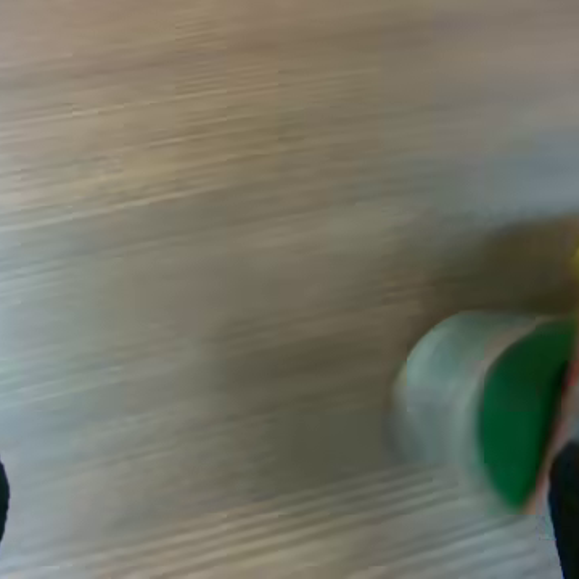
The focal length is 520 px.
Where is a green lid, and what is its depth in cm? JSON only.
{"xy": [520, 404], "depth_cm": 14.3}
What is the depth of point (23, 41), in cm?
19.8
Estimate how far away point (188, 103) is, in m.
0.21
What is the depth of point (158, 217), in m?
0.20
